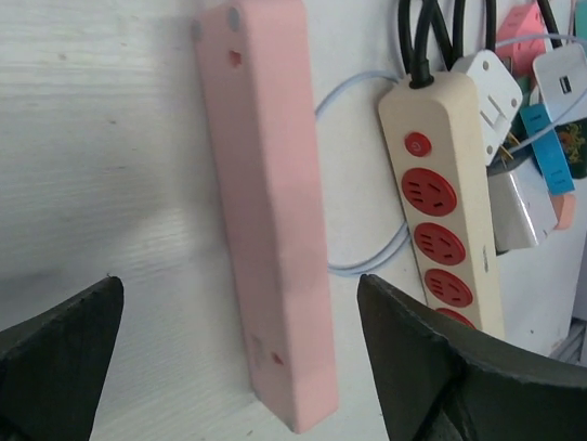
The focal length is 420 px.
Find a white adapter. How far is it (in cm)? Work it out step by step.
Pixel: (499, 89)
Opposite edges: (477, 53), (506, 136)
Apparent size = √((506 − 477)² + (136 − 53)²) = 88 px
Physical size ≈ 5.9 cm
Distance from the camera = focal length × physical size ÷ apparent size = 420 × 5.9 ÷ 88 = 28.2 cm
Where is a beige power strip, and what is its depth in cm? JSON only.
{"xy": [432, 129], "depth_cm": 23.2}
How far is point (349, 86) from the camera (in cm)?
24.0
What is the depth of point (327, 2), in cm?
21.8
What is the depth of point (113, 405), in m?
0.185
